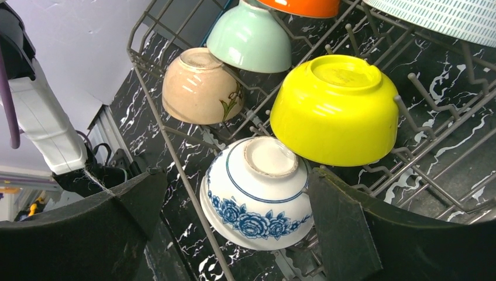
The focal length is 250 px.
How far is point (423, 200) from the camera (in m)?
0.259
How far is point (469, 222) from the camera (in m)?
0.235
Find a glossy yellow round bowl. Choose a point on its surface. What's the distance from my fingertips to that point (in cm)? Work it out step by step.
Where the fingertips would meet: at (235, 173), depth: about 14.9 cm
Glossy yellow round bowl: at (334, 112), depth: about 18.4 cm
Ahead = object depth - fingertip depth = 18.4 - 14.9 = 3.5 cm
Right of the fingertips: about 7.1 cm
Down from the fingertips: about -4.0 cm
Distance = sqrt(ahead^2 + right^2 + down^2) = sqrt(3.5^2 + 7.1^2 + (-4.0)^2) = 8.9 cm
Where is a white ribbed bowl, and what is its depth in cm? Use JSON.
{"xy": [462, 19], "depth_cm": 15.8}
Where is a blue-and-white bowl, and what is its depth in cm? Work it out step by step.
Location: (255, 202)
Edges: (252, 137), (259, 249)
Apparent size = sqrt((259 - 252)^2 + (249 - 137)^2) = 112 px
True size: about 9.6 cm
Depth = focal length * true size / apparent size = 250 * 9.6 / 112 = 21.4 cm
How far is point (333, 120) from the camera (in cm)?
18.5
